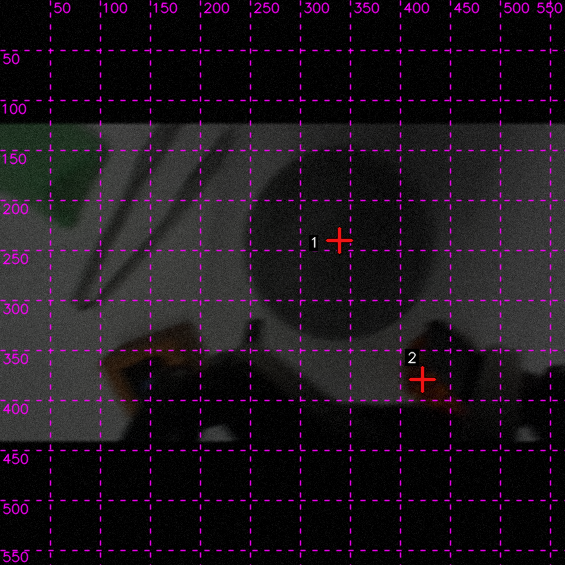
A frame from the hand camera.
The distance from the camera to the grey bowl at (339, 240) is 22.7 cm.
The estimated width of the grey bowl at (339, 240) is 14.8 cm.
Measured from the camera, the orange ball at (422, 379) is 26.5 cm away.
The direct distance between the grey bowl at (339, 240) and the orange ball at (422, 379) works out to 14.5 cm.
